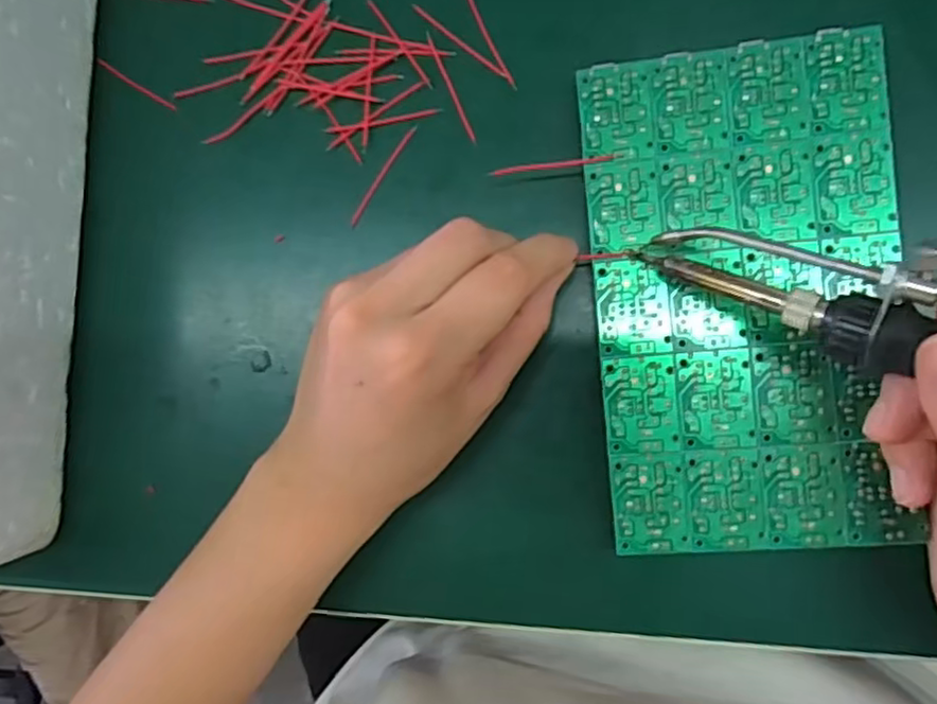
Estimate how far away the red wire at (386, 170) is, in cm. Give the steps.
Opposite edges: (413, 127), (351, 225)
Actual span ≈ 4.6 cm
Span in pixels = sqrt((413 - 351)^2 + (225 - 127)^2) = 116 px
Focal length ≈ 690 px
Depth = focal length * actual span / span in pixels = 690 * 4.6 / 116 = 27.4 cm
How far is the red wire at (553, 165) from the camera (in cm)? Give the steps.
Opposite edges: (488, 173), (616, 158)
Actual span ≈ 4.7 cm
Span in pixels = sqrt((616 - 488)^2 + (173 - 158)^2) = 129 px
Depth = focal length * actual span / span in pixels = 690 * 4.7 / 129 = 25.1 cm
